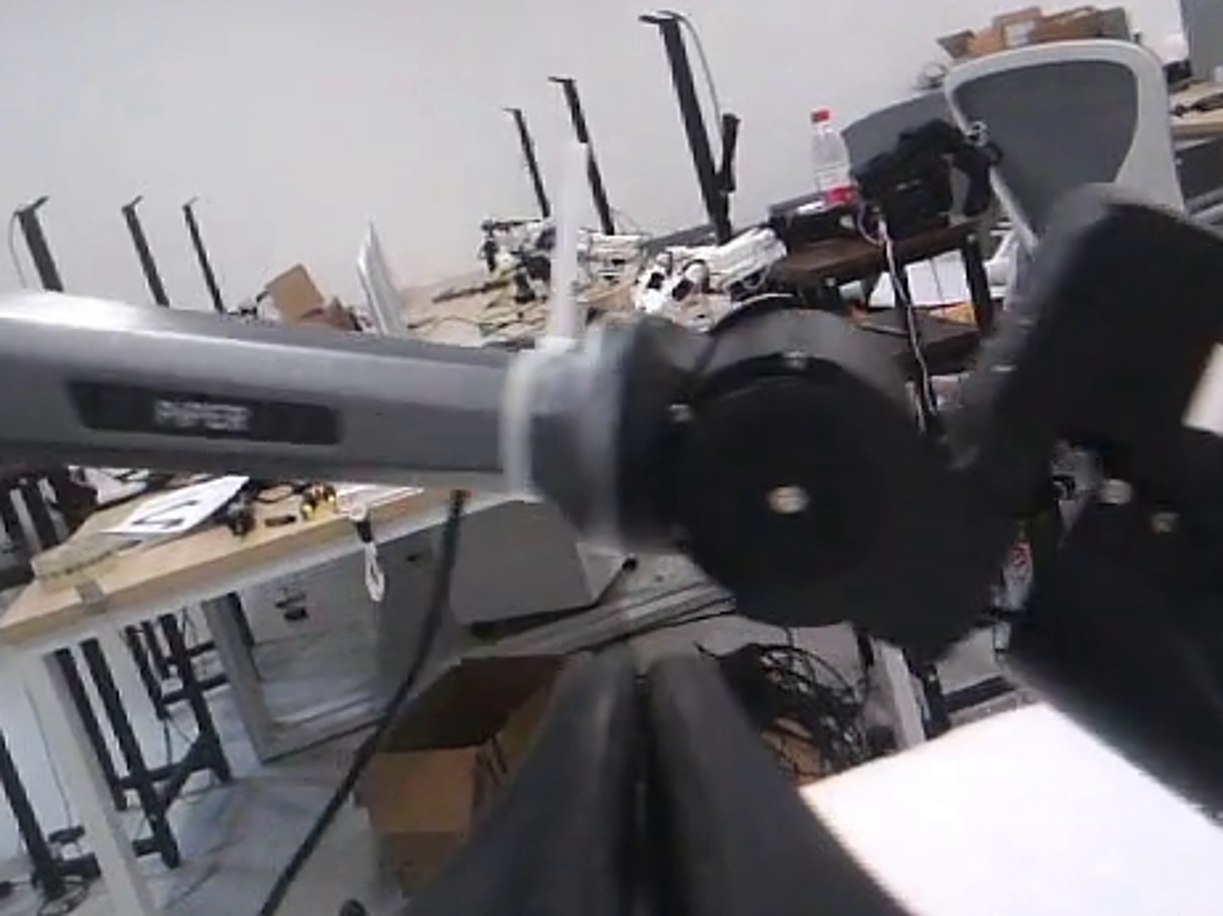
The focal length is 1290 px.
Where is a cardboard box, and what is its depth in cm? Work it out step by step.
Pixel: (461, 737)
Endpoints: (383, 843), (523, 657)
Span in pixels = √((523 - 383)² + (843 - 657)²) = 233 px
True span ≈ 42.5 cm
Distance from the camera = focal length · true span / span in pixels = 1290 · 42.5 / 233 = 235.3 cm
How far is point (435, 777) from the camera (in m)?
2.120
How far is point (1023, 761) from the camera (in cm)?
73.5
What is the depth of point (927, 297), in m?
2.380
